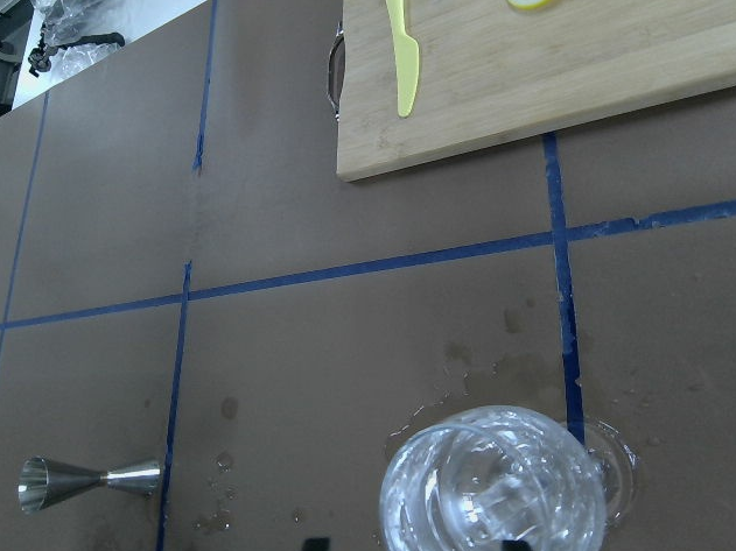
What's the camera's distance to point x=625, y=444? I need it in cm. Answer in JSON. Answer: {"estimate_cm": 33.5}
What's the camera's distance to point x=373, y=87? I need it in cm. Answer in JSON. Answer: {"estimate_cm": 49.4}
What's the camera's distance to point x=380, y=367? I need it in cm. Answer in JSON. Answer: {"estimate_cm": 44.1}
What's the camera's distance to point x=72, y=354? I need it in cm. Answer in JSON. Answer: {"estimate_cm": 68.5}
What's the camera's distance to point x=120, y=445? I need it in cm. Answer in JSON. Answer: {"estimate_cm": 59.5}
What's the camera's distance to point x=630, y=244? I need it in cm. Answer in JSON. Answer: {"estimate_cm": 36.0}
Distance from camera to point x=128, y=489: does it exceed 70 cm? Answer in JSON. Answer: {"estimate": false}
